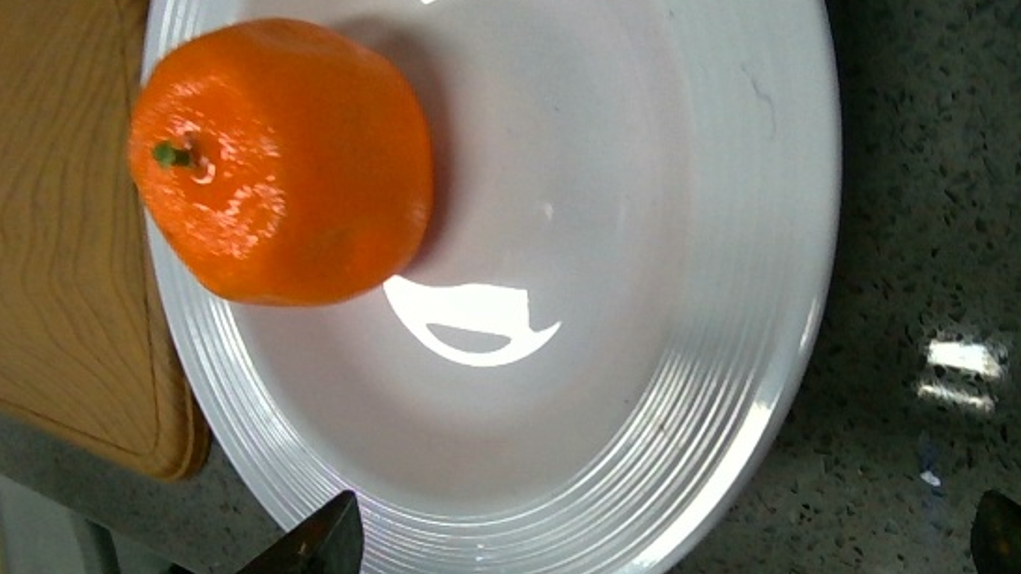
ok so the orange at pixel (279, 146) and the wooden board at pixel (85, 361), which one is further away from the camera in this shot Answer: Probably the wooden board.
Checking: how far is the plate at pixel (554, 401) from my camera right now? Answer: Estimated at 19.2 centimeters.
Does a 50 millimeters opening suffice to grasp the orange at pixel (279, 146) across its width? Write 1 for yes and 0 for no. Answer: 0
